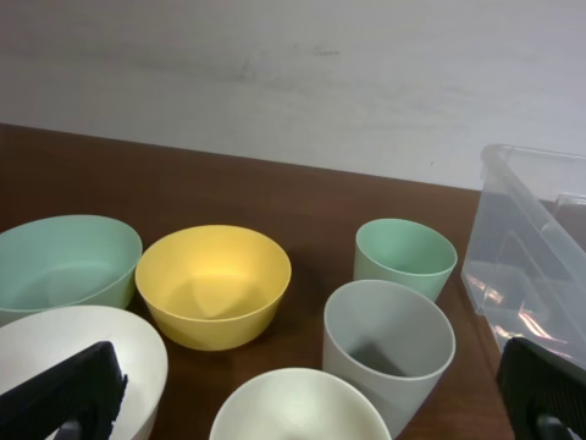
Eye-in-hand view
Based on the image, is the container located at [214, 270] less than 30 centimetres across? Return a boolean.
true
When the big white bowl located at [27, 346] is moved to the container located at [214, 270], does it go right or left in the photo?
right
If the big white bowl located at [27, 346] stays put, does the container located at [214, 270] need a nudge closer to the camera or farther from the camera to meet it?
closer
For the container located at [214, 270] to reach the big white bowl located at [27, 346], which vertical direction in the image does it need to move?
down
